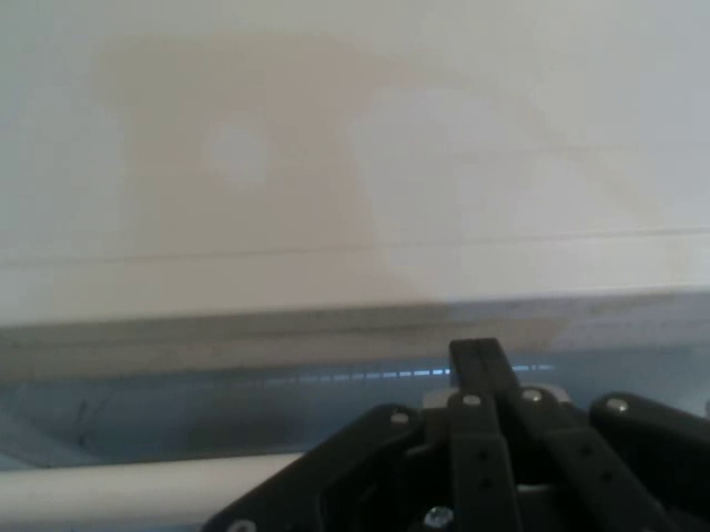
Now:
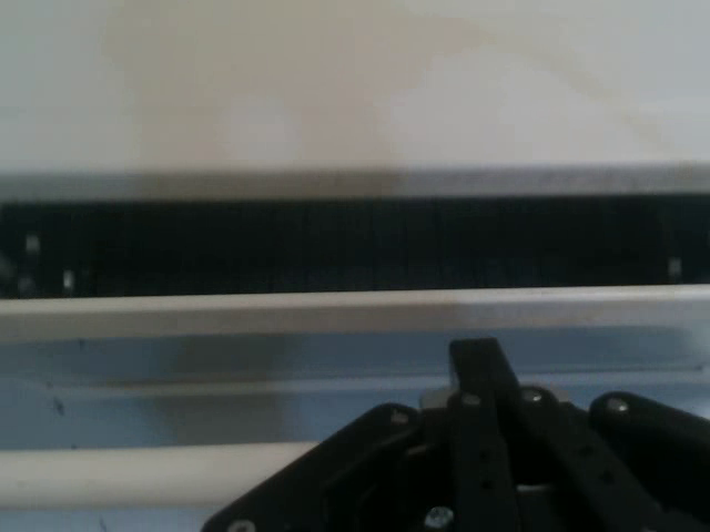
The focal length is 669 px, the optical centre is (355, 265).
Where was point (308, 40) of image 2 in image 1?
[290, 187]
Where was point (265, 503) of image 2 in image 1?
on the gripper
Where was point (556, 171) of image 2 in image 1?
[522, 305]
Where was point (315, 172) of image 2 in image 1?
[300, 314]
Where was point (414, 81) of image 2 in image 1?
[388, 224]
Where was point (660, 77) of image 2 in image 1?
[615, 212]
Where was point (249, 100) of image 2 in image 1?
[236, 248]
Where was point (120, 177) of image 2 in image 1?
[118, 327]
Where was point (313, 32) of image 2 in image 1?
[294, 180]
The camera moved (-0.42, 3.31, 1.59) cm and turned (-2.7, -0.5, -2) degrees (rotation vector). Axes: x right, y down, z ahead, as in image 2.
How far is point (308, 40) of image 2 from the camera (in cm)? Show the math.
Same point in image 1: (290, 187)
Lens distortion: small
Corrected for the turn = (290, 187) rotated by (2.7, 0.5, 2) degrees = (299, 153)
Disparity in y = 153 − 40 = 113 px
Pixels from centre = 153 − 265 = -112 px
Depth = (focal length × move down − pixels from centre × move ahead) / disparity = (669 × 3.31 − (-112) × 1.59) / 113 = (2214.39 − (-178.08)) / 113 = 2392.47 / 113 = 21.2 cm
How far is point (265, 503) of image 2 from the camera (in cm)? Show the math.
Same point in image 1: it moves with the camera, so can't triangulate
Estimated depth ≈ 10.4 cm
